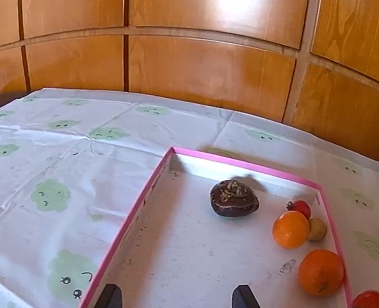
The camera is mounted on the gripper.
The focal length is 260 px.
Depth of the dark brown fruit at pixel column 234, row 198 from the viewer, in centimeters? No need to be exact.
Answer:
approx. 24 cm
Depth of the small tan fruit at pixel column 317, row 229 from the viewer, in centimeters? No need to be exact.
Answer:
approx. 23 cm
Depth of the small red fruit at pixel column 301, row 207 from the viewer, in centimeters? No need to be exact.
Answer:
approx. 25 cm
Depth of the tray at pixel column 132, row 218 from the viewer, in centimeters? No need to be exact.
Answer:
approx. 20 cm
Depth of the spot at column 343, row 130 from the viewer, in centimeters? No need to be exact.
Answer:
approx. 49 cm
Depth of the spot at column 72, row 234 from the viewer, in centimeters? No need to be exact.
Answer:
approx. 21 cm
